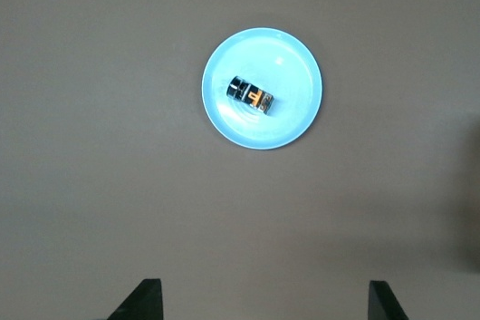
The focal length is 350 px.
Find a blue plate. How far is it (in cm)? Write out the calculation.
Location: (269, 58)
Endpoints: (262, 28), (262, 149)
Span in the image = 149 − 28 = 121 px
Real span ≈ 18.5 cm
Distance from the camera = focal length × real span ÷ span in the image = 350 × 18.5 ÷ 121 = 53.5 cm
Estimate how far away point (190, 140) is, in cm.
56.2
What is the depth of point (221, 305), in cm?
57.3
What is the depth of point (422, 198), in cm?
56.1
